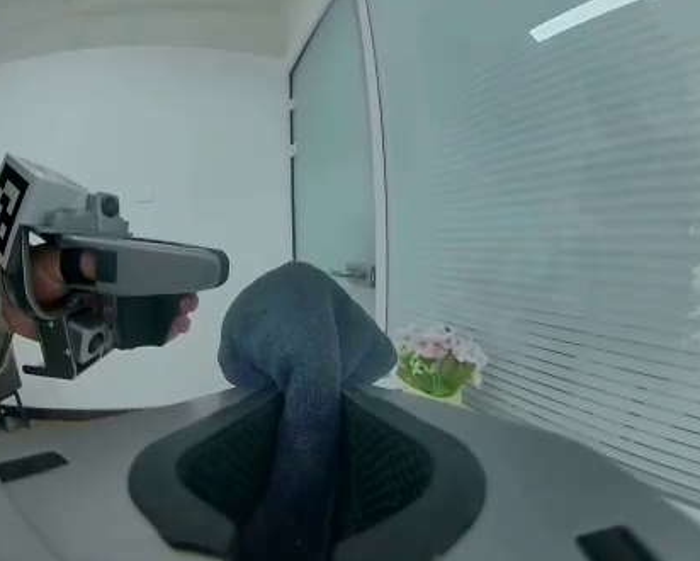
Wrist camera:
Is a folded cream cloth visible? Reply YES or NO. NO
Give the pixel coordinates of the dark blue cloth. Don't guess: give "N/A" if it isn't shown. (296, 379)
